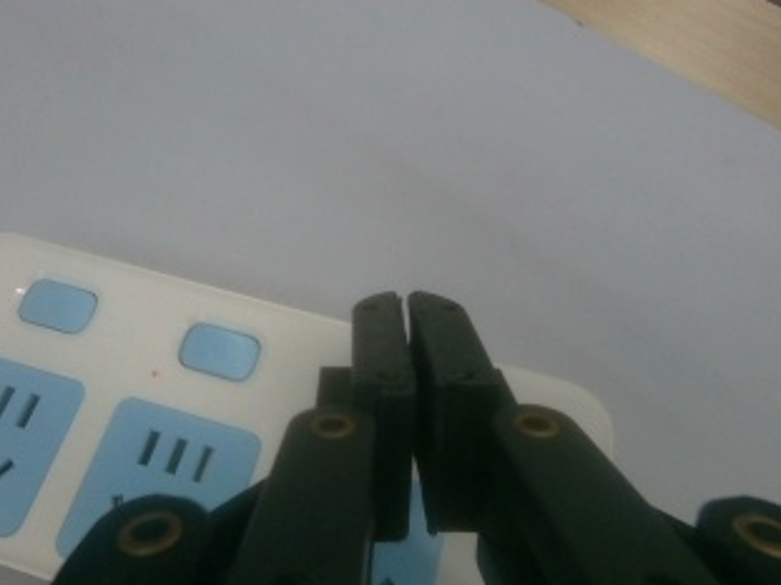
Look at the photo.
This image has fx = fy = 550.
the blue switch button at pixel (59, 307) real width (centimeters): 1.0
